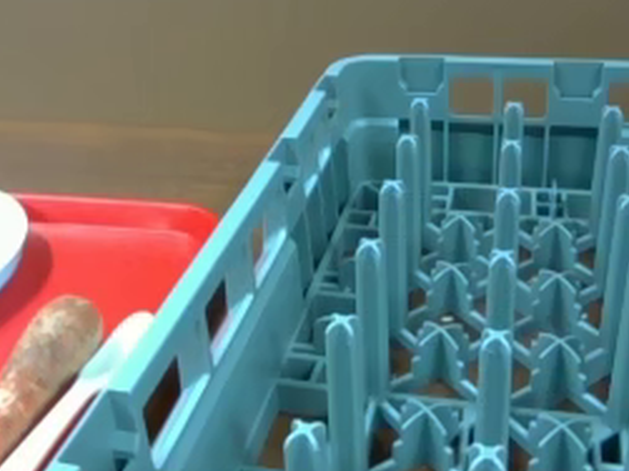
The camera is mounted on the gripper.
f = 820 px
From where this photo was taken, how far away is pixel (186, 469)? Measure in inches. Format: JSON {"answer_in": 11.4}
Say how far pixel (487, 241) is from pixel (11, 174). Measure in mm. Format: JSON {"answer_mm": 372}
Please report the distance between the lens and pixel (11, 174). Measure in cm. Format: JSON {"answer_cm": 62.8}
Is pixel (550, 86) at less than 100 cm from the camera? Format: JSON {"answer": true}
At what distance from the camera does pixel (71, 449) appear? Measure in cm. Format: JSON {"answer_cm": 23.4}
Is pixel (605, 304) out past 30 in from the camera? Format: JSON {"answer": false}
